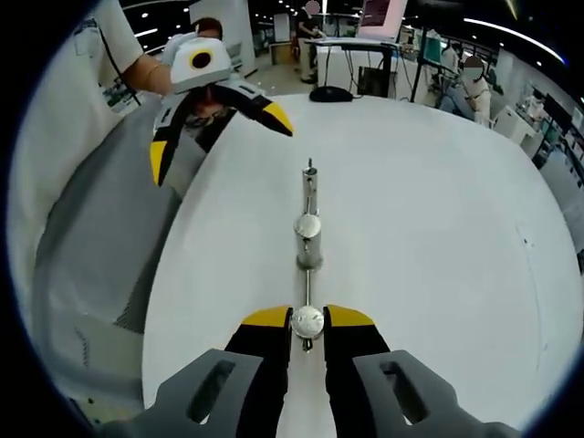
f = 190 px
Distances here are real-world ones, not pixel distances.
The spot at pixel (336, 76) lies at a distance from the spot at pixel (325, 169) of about 75.4 inches.
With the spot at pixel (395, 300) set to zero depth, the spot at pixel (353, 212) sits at 2.4 inches.
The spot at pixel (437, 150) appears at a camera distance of 11.5 inches.
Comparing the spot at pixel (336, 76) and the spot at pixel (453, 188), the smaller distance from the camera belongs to the spot at pixel (453, 188).
